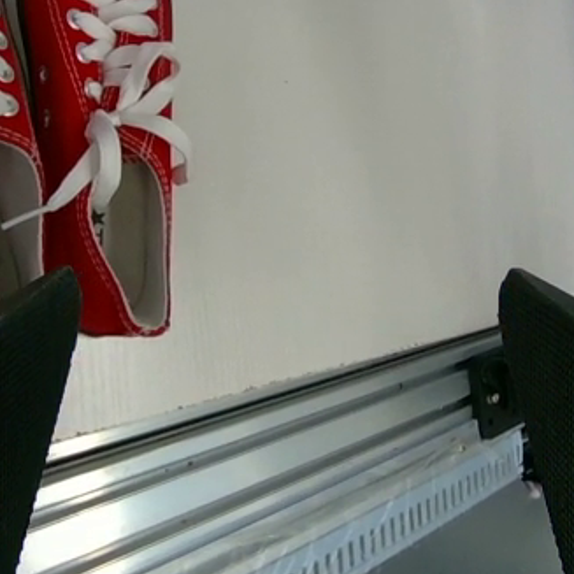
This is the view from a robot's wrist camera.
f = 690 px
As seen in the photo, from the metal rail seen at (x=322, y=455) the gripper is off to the left.
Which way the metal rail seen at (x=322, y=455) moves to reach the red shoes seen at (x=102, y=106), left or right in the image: left.
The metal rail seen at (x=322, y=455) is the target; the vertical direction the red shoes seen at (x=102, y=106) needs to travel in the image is down.
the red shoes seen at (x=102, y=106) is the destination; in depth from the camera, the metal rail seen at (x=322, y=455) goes closer
